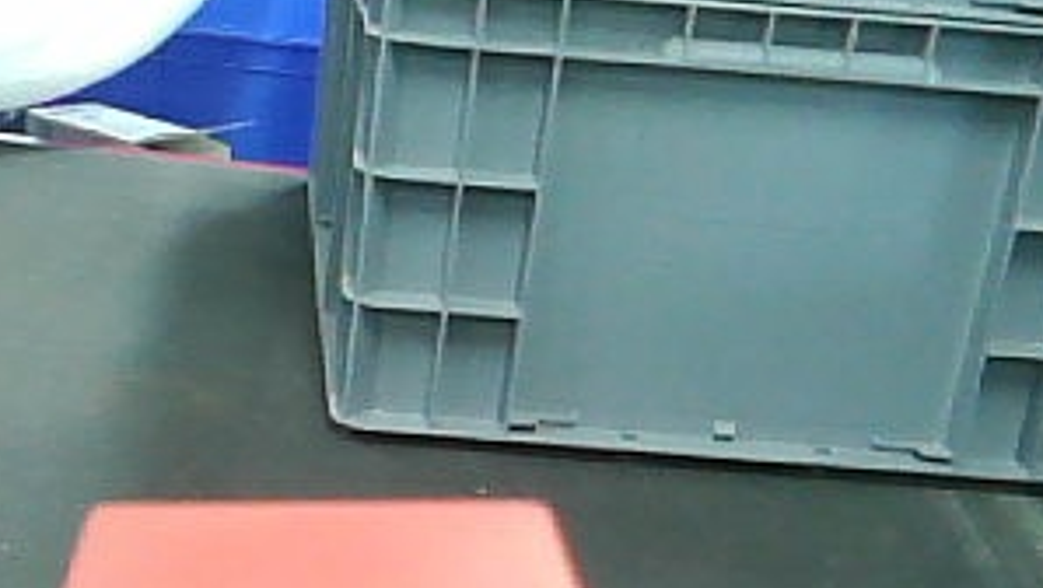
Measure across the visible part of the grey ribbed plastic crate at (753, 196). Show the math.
Actual size ≈ 22.5 cm
Edges: (718, 456), (780, 9)
Size in the image = sqrt((780 - 718)^2 + (456 - 9)^2) = 451 px
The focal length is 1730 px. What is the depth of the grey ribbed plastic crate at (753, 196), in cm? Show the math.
Depth = focal length * actual size / size in the image = 1730 * 22.5 / 451 = 86.3 cm
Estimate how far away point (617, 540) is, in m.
0.80
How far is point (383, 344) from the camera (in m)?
0.88
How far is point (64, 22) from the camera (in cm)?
139.2
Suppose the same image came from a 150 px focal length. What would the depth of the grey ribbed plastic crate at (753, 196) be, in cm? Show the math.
Depth = focal length * actual size / size in the image = 150 * 22.5 / 451 = 7.5 cm
